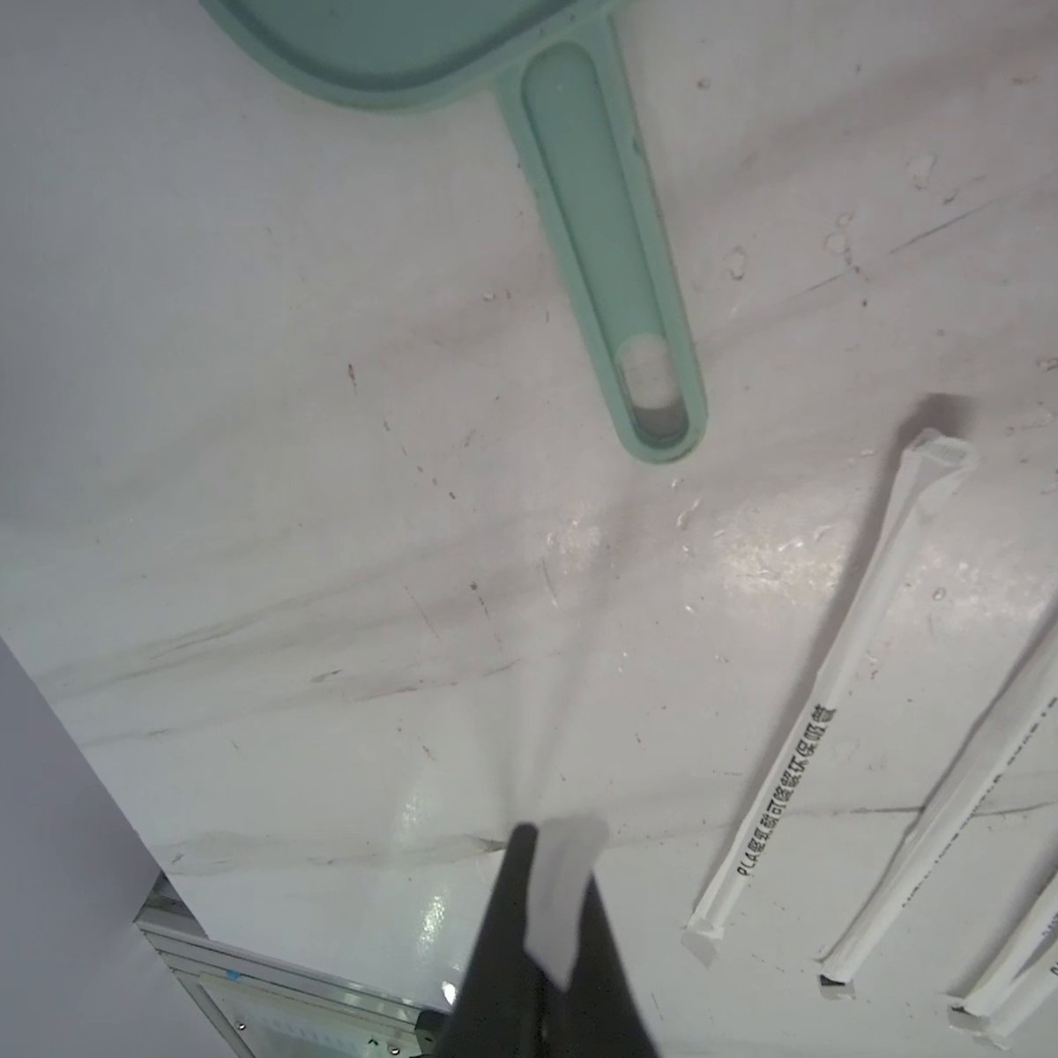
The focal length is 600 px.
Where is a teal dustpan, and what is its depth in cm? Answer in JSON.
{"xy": [367, 53], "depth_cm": 11.1}
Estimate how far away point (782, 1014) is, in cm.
28.0
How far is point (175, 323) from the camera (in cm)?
15.7
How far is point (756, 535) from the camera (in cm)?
15.2
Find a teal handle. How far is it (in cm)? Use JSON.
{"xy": [567, 108], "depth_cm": 10.9}
